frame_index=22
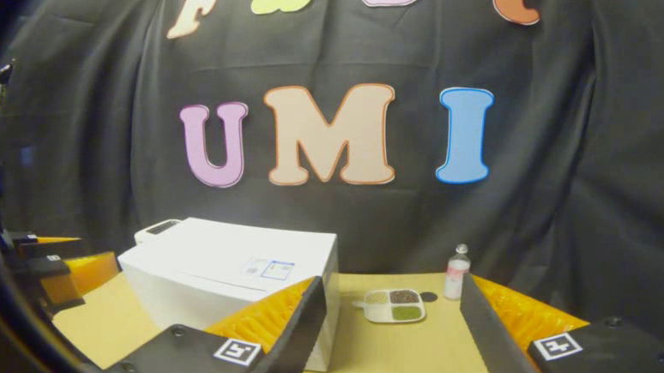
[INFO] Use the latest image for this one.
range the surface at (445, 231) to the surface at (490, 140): 33.6 centimeters
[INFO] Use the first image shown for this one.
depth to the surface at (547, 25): 50.4 centimeters
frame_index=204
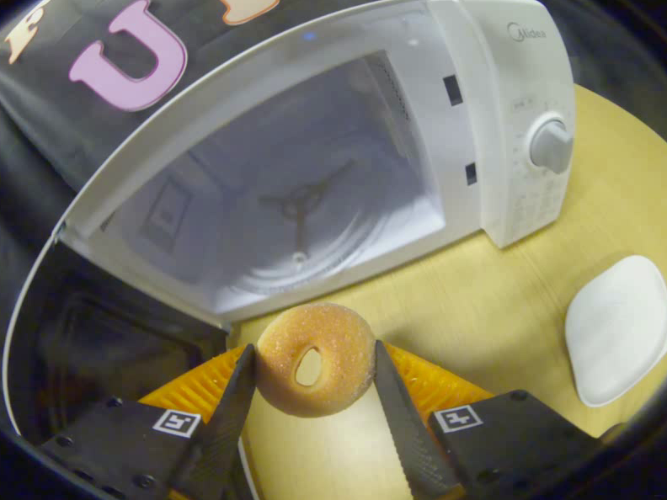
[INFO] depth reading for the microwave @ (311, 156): 37.1 centimeters
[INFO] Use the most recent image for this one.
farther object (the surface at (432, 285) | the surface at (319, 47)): the surface at (432, 285)
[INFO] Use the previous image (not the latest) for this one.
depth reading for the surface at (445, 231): 75.5 centimeters
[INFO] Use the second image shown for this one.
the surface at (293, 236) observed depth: 30.1 centimeters
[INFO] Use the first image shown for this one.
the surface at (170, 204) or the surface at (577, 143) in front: the surface at (577, 143)
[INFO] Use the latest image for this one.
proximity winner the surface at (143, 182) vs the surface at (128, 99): the surface at (143, 182)
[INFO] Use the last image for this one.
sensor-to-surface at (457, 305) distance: 23.1 centimeters
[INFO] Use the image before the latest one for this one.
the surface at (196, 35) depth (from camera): 73.1 centimeters
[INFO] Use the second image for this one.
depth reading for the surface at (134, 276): 20.2 centimeters
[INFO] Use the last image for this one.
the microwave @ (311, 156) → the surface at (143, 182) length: 27.4 centimeters
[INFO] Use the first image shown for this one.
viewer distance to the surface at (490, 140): 65.5 centimeters
